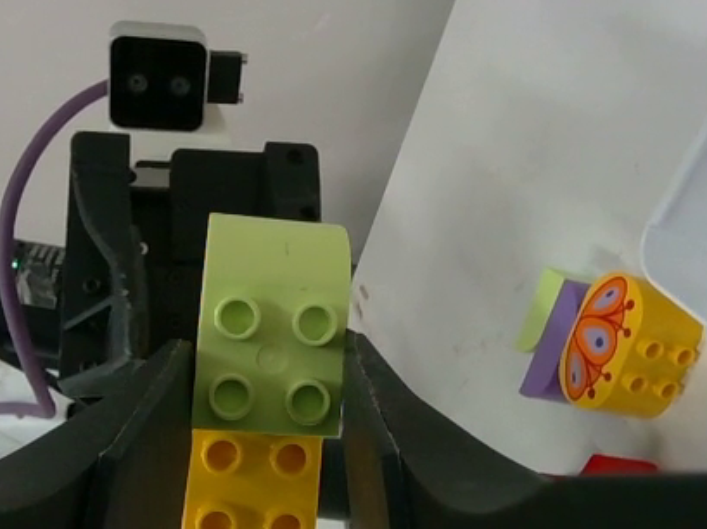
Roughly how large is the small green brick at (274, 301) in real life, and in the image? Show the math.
Real span ≈ 4.6 cm
Edge pixels: (264, 433), (281, 221)
Span in the image = √((281 − 264)² + (433 − 221)²) = 213 px
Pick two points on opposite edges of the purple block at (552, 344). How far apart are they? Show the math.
Real span ≈ 5.7 cm
Edge pixels: (541, 397), (566, 281)
Span in the image = √((566 − 541)² + (397 − 281)²) = 119 px
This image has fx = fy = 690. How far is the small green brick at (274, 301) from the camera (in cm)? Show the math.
Depth = focal length × real span / span in the image = 690 × 4.6 / 213 = 14.9 cm
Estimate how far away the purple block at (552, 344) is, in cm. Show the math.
Depth = focal length × real span / span in the image = 690 × 5.7 / 119 = 33.1 cm
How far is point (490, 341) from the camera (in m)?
0.440
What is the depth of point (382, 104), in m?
0.722
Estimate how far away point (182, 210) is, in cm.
27.4
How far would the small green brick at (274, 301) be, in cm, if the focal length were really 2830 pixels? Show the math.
Depth = focal length × real span / span in the image = 2830 × 4.6 / 213 = 61.1 cm
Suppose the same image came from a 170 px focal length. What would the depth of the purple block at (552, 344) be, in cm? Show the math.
Depth = focal length × real span / span in the image = 170 × 5.7 / 119 = 8.1 cm
